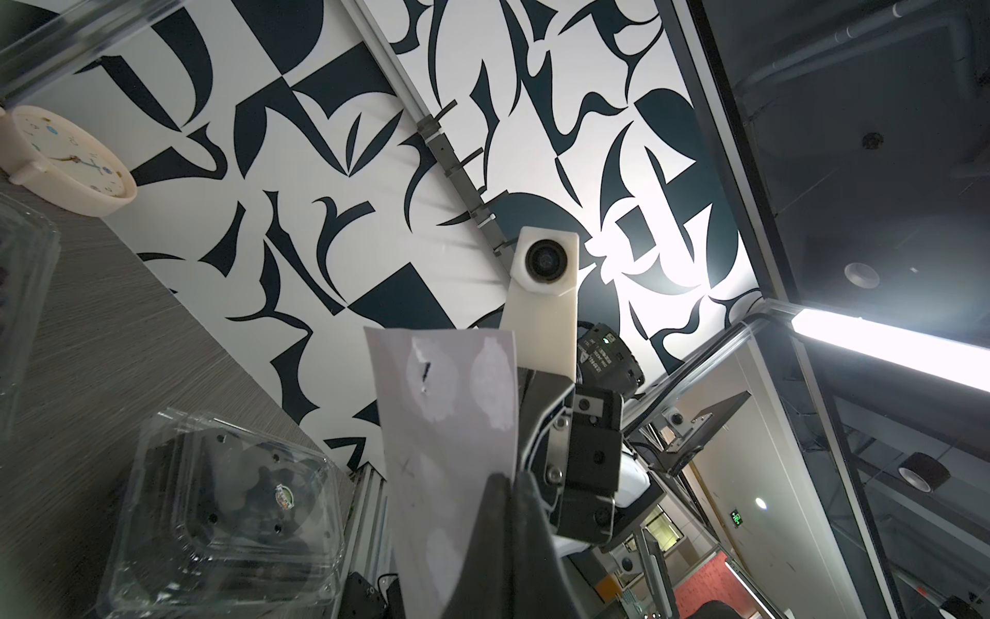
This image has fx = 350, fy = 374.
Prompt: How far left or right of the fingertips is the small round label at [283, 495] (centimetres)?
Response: left by 22.5

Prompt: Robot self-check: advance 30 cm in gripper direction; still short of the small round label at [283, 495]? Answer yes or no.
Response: no

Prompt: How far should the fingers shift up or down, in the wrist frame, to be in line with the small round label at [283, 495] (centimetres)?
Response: down by 23.9

